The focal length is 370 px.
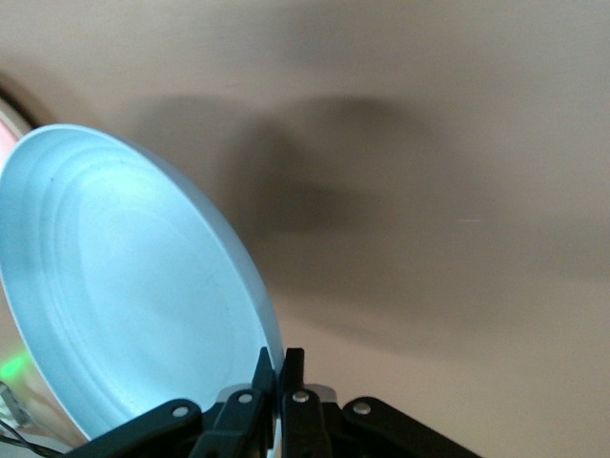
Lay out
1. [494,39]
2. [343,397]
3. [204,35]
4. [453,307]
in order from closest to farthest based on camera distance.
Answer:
[494,39] < [204,35] < [453,307] < [343,397]

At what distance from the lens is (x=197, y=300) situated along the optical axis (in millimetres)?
181

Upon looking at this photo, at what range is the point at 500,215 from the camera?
0.226 m

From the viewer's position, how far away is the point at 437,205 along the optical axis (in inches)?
9.38

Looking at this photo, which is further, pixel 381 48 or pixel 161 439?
pixel 381 48

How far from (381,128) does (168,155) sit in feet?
0.576

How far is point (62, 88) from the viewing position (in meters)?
0.305

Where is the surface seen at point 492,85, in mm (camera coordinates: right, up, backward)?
(98, 77, -194)

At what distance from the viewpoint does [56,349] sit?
0.228 meters

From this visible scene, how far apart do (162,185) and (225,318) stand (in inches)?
2.68

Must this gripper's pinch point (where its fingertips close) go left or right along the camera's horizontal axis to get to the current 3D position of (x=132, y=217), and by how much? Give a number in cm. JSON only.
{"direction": "left", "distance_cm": 7.4}

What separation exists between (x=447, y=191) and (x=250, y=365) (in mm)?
156

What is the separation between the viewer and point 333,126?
9.33 inches

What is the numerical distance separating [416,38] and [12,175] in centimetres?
21.7

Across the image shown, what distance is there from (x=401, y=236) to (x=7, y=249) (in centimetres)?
24.1

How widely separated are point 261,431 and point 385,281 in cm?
18.7

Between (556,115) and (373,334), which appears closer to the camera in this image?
(556,115)

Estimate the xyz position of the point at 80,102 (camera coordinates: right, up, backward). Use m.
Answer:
(-0.190, 0.107, -0.306)

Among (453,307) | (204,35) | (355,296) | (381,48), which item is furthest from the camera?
(355,296)

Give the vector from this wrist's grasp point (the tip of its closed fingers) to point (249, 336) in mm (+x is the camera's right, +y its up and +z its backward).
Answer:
(-16, 10, -9)

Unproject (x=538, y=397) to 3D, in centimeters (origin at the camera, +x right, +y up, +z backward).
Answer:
(17.9, -13.0, -28.3)

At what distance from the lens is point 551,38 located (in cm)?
17.5

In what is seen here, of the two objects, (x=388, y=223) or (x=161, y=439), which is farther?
(x=388, y=223)

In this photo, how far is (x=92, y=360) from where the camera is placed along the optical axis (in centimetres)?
22.9

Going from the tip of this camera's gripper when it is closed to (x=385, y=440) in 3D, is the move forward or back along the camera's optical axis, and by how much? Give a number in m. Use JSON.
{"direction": "back", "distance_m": 0.069}

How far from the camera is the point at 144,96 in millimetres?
280

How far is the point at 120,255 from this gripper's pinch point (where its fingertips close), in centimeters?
10.3
